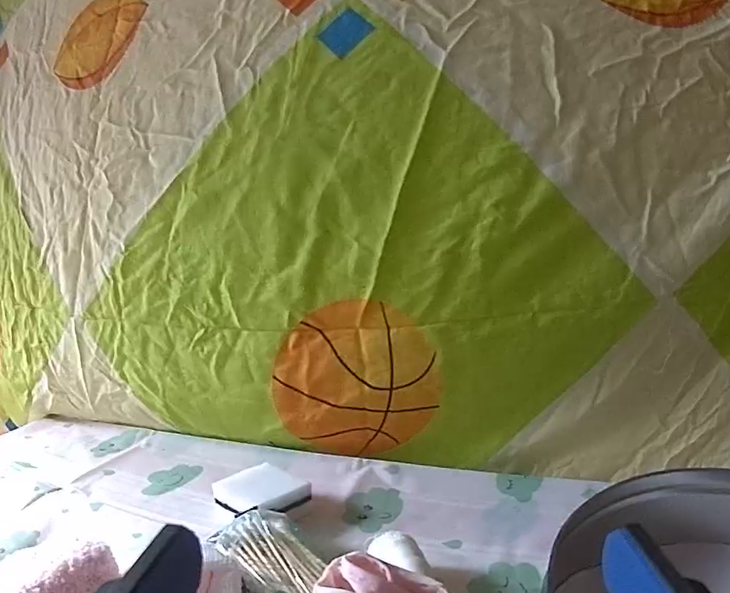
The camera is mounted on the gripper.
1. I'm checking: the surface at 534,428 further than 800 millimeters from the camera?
no
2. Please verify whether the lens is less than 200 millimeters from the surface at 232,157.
no
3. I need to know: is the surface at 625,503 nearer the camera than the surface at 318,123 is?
yes
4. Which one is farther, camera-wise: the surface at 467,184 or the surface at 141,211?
the surface at 141,211
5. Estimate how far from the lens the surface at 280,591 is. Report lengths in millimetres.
approximately 211 millimeters
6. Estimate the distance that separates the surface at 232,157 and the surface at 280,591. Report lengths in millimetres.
approximately 335 millimeters
